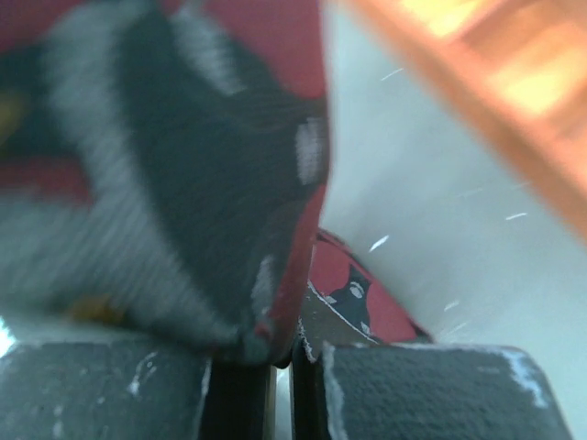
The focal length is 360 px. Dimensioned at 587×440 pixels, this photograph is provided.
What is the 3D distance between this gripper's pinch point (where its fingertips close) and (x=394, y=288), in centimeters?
12.2

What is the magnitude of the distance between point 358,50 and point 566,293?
0.217 m

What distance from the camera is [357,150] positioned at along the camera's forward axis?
25.9 centimetres

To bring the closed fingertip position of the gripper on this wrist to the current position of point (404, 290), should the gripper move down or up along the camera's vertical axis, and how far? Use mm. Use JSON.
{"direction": "down", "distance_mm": 25}

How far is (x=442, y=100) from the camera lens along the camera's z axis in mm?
241

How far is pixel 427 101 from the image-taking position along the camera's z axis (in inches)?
9.94

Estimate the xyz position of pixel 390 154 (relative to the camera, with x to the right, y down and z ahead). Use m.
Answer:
(0.069, -0.049, 0.254)

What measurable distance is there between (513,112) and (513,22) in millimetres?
95

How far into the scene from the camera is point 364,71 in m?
0.264

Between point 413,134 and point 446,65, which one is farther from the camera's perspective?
point 413,134

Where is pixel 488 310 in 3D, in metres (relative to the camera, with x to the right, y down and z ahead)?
(0.127, 0.057, 0.231)

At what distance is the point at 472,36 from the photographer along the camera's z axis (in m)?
0.248

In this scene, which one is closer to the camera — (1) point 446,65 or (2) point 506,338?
(1) point 446,65

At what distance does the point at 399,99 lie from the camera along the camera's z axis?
0.843 ft

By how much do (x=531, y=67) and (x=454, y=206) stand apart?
0.107 m

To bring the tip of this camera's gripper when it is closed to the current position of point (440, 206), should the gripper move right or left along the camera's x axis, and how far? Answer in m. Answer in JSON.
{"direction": "right", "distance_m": 0.104}

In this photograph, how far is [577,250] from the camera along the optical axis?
0.739ft

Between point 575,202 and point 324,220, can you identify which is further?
point 324,220

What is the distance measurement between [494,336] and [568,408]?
5.7 centimetres

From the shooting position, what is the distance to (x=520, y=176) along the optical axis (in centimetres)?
22.5

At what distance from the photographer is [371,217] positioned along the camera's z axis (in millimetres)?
252

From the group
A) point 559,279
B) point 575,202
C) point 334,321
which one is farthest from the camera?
point 559,279

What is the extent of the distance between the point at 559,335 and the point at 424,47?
0.645ft

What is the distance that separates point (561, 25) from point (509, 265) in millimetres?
160

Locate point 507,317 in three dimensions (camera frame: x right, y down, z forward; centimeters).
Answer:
(13.8, 6.1, 22.9)

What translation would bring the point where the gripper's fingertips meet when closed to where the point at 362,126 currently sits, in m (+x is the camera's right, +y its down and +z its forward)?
(0.054, -0.090, 0.111)

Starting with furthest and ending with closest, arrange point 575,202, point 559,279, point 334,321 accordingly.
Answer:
point 559,279, point 575,202, point 334,321
